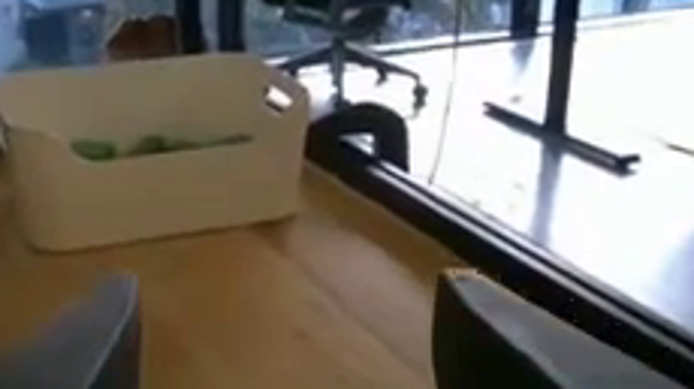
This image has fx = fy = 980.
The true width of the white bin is 18.8 cm.
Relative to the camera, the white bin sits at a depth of 59.5 cm.
